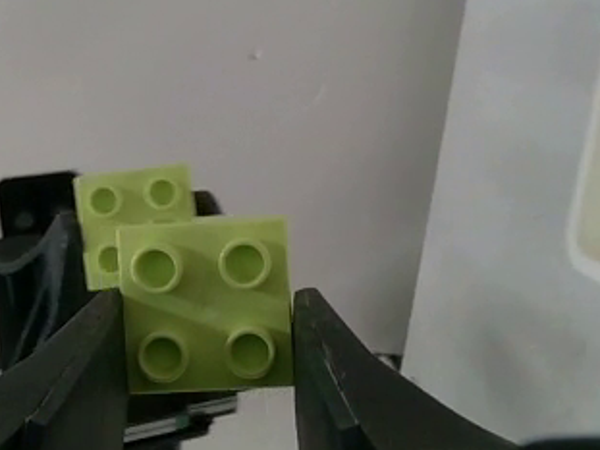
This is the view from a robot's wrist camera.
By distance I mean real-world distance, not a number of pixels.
- how far the spot at column 274, row 441 from the spot at column 475, row 319
- Around 336 millimeters.
- how far the spot at column 276, row 74 from the spot at column 290, row 122
- Around 46 millimeters.
- how far the spot at column 170, row 383 from the spot at column 367, row 109
- Around 596 millimeters.
- Quick one: depth of the spot at column 384, row 56?
- Around 705 millimeters.
- Looking at this photo, is the spot at column 274, row 441 farther from the camera than the spot at column 276, row 74? Return a boolean.
- True
- distance camera the spot at column 290, row 122
- Around 709 millimeters.
- the spot at column 367, row 109 vs the spot at column 475, row 319, which is further away
- The spot at column 367, row 109.
